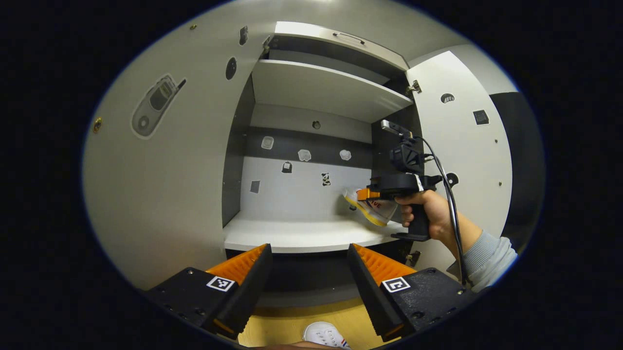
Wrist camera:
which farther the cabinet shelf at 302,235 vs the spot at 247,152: spot at 247,152
